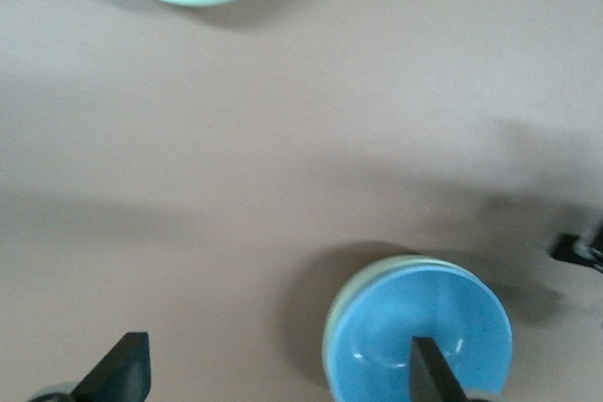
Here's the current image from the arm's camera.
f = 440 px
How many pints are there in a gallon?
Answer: There are 8 pints in a gallon.
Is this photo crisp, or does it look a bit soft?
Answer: It looks a bit soft, without much fine detail.
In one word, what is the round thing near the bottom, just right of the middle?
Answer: Bowl
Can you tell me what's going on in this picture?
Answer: A blue bowl sits inside a pale green one on a plain light surface, with dark gripper fingers at the bottom edge and part of another pale green object at the top.
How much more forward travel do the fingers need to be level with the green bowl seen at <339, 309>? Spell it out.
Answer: fifteen centimetres
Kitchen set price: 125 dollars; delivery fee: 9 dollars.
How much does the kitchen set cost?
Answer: 125 dollars
